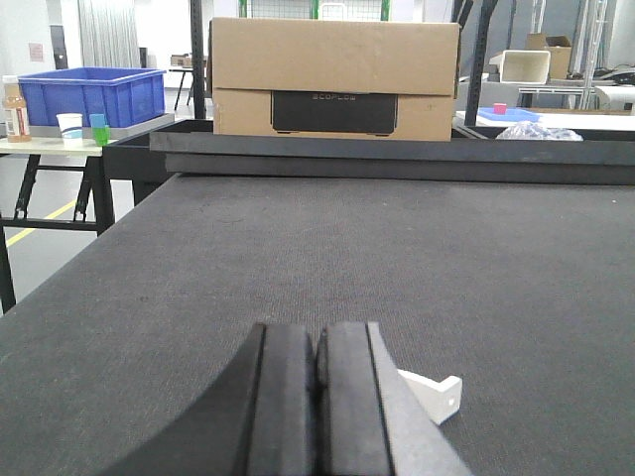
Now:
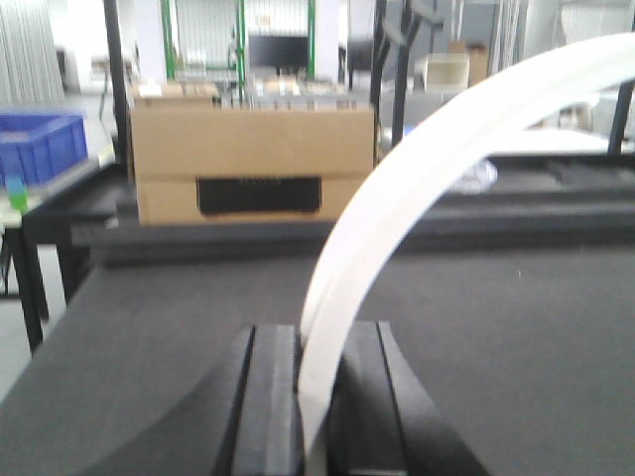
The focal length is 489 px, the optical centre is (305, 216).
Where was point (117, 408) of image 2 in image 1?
[188, 258]
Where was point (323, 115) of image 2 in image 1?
[404, 28]
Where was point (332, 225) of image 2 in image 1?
[408, 144]
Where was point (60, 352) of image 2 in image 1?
[134, 222]
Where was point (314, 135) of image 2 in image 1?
[393, 50]
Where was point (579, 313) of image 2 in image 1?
out of view
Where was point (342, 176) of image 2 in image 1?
[421, 95]
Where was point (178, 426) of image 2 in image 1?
on the gripper
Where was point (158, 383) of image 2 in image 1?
[228, 246]
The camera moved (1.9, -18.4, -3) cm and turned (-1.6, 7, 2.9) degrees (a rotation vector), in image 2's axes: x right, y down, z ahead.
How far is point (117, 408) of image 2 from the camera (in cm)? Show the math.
Same point in image 1: (188, 258)
Lens distortion: small
With the camera's turn undone = (188, 258) rotated by (1.6, -7, -2.9) degrees = (125, 253)
Disparity in y = 253 - 408 = -155 px
Pixels from centre = 253 - 216 = 37 px
Depth = (focal length × move down - pixels from centre × move ahead) / disparity = (489 × (-18.4) - 37 × (-3)) / (-155) = (-8997.6 - (-111)) / (-155) = -8886.6 / (-155) = 57.3 cm
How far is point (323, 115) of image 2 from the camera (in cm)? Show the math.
Same point in image 1: (404, 28)
Lens distortion: small
With the camera's turn undone = (404, 28) rotated by (1.6, -7, -2.9) degrees = (334, 12)
Disparity in y = 12 - 115 = -103 px
Pixels from centre = 12 - 216 = -204 px
Depth = (focal length × move down - pixels from centre × move ahead) / disparity = (489 × (-18.4) - (-204) × (-3)) / (-103) = (-8997.6 - 612) / (-103) = -9609.6 / (-103) = 93.3 cm
